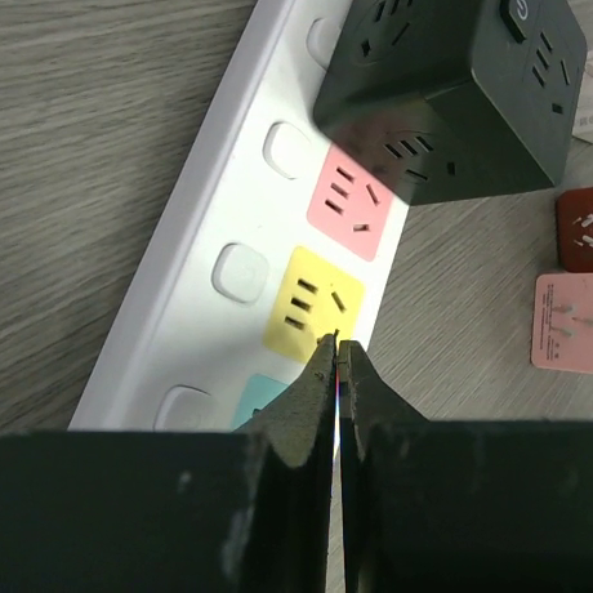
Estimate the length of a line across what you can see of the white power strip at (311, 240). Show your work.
True span ≈ 7.8 cm
Endpoints: (178, 181), (387, 274)
Span in the image = √((387 − 178)² + (274 − 181)²) = 229 px
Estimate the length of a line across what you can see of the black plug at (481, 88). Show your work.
True span ≈ 8.3 cm
Endpoints: (321, 88), (579, 88)
Span in the image = 579 − 321 = 258 px
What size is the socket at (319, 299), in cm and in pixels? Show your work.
True span ≈ 3.3 cm
Endpoints: (297, 361), (332, 266)
Span in the image = √((332 − 297)² + (361 − 266)²) = 101 px
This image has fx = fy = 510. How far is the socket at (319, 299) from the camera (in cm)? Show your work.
Depth = focal length × true span / span in the image = 510 × 3.3 / 101 = 16.7 cm
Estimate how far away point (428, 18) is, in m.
0.136
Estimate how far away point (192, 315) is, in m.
0.128
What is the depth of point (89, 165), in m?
0.145
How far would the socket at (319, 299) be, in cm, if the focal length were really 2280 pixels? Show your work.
Depth = focal length × true span / span in the image = 2280 × 3.3 / 101 = 74.5 cm
